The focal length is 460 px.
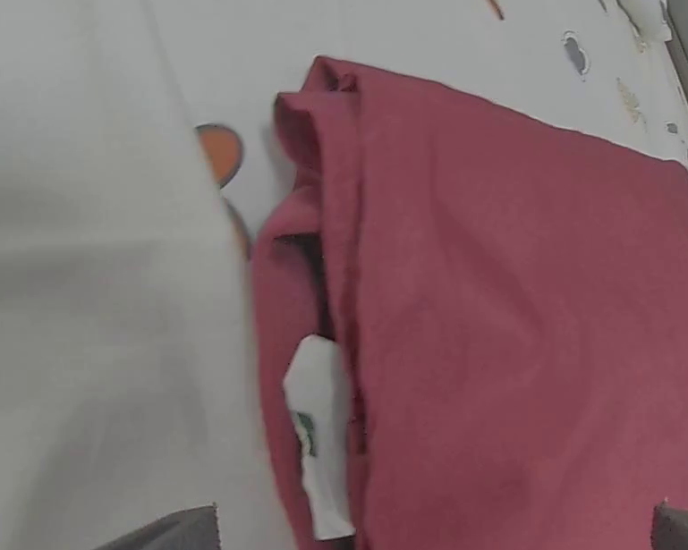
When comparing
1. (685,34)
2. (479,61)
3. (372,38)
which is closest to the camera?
(372,38)

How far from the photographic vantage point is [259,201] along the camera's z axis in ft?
0.467

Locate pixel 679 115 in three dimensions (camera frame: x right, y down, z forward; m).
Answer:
(0.606, -0.303, 0.692)

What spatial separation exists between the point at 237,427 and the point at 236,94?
0.101m

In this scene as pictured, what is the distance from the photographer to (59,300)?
3.96 inches

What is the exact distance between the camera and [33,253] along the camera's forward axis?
9.9cm

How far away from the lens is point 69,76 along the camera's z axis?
0.360 ft

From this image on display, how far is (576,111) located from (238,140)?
0.998 feet

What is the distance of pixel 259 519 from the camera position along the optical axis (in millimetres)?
115

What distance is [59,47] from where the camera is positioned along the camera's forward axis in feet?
0.358

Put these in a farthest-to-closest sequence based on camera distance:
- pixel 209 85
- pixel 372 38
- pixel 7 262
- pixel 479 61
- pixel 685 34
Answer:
pixel 685 34 > pixel 479 61 > pixel 372 38 > pixel 209 85 > pixel 7 262

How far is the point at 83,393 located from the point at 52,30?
3.66 inches

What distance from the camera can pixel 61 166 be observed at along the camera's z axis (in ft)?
0.348

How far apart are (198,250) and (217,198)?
0.66 inches

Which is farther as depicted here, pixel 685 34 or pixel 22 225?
pixel 685 34

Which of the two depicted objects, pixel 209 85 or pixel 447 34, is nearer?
pixel 209 85

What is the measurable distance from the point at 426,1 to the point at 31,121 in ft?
0.677

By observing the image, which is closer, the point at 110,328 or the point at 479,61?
the point at 110,328

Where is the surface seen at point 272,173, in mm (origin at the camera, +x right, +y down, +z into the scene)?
(-23, -32, 148)

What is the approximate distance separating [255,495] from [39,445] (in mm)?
55

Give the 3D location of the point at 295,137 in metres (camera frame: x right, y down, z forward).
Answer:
(-0.015, -0.040, 0.134)

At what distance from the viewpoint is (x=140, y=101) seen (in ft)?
0.399

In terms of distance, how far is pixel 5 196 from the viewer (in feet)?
0.318
